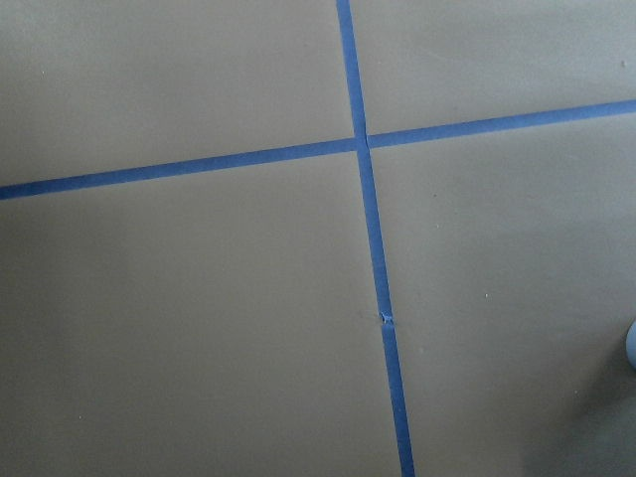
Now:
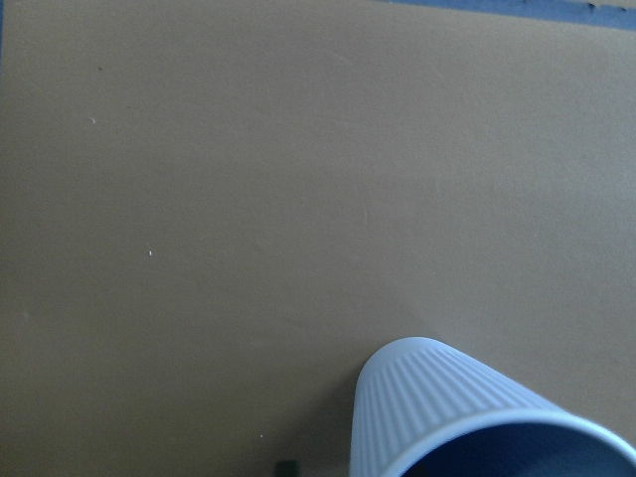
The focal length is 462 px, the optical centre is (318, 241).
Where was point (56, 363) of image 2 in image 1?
[445, 374]
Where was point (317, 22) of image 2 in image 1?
[551, 139]
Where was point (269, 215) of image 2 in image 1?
[550, 256]
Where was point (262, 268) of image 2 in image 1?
[554, 289]
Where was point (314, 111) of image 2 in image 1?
[562, 190]
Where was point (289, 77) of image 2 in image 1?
[543, 174]
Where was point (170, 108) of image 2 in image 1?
[479, 208]
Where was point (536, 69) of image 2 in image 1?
out of view
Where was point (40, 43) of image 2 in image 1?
[397, 189]
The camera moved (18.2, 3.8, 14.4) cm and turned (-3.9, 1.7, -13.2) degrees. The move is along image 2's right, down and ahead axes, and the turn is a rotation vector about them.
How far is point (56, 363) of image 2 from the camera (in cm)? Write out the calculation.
In image 1: (445, 374)
Lens distortion: small
Without the rotation = (445, 374) rotated by (3.9, -1.7, 13.2) degrees = (399, 363)
Disparity in x = 399 − 56 = 343 px
Pixels from centre = 399 − 318 = 81 px
Depth = (focal length × move right − pixels from centre × move ahead) / disparity = (462 × 18.2 − 81 × 14.4) / 343 = (8408.4 − 1166.4) / 343 = 7242 / 343 = 21.1 cm
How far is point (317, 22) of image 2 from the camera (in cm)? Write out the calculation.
In image 1: (551, 139)
Lens distortion: small
Without the rotation = (551, 139) rotated by (3.9, -1.7, 13.2) degrees = (558, 162)
Disparity in x = 558 − 317 = 241 px
Pixels from centre = 558 − 318 = 240 px
Depth = (focal length × move right − pixels from centre × move ahead) / disparity = (462 × 18.2 − 240 × 14.4) / 241 = (8408.4 − 3456) / 241 = 4952.4 / 241 = 20.5 cm
